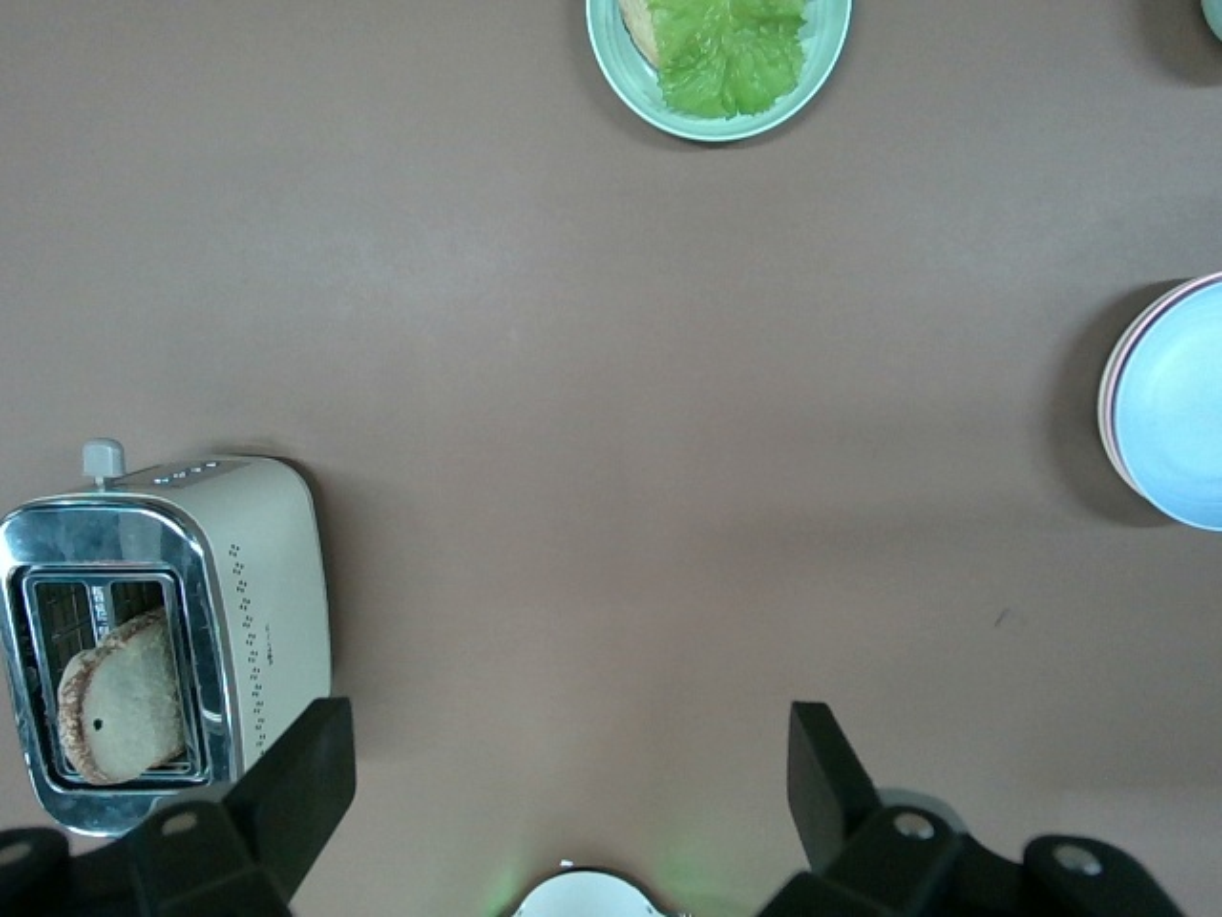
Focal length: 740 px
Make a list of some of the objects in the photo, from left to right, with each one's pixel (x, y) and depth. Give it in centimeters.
bread slice: [119, 711], 47.0 cm
silver toaster: [230, 545], 50.6 cm
green lettuce leaf: [716, 58], 55.2 cm
light blue plate: [823, 33], 55.5 cm
light blue plate: [1167, 404], 60.2 cm

